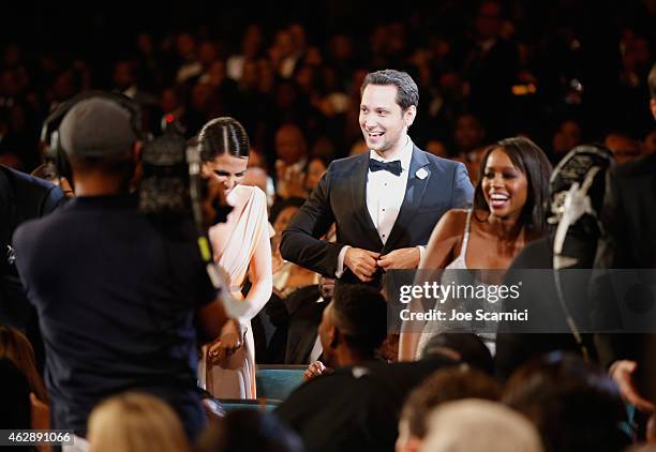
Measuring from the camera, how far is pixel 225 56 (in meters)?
23.0

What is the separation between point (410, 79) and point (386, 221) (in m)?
0.69

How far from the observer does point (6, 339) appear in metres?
7.81

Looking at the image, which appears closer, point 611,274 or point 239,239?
point 611,274

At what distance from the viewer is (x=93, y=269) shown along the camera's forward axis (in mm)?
6441

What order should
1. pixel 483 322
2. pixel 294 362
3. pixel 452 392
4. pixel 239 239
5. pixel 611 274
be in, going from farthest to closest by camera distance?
pixel 294 362 > pixel 239 239 > pixel 483 322 > pixel 611 274 > pixel 452 392

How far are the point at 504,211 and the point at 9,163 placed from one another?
22.7 feet

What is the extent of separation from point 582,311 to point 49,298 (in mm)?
1806

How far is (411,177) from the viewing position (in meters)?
10.4

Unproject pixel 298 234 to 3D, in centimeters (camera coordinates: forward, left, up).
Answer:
(1062, 13, -4)

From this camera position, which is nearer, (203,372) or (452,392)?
(452,392)

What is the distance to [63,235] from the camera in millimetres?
6453

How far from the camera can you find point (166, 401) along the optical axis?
6457 mm

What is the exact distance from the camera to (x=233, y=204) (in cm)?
1021

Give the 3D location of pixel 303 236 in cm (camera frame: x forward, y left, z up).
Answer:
(1059, 11, -5)

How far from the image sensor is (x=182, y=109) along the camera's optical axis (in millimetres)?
20953

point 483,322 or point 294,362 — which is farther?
point 294,362

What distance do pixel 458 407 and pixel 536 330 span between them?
257cm

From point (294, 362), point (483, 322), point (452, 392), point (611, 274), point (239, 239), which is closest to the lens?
point (452, 392)

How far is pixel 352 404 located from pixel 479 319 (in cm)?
212

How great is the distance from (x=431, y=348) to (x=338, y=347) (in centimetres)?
30

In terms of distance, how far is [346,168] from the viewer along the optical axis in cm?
1071

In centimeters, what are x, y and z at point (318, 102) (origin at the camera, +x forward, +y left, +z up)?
(2050, 8, 107)
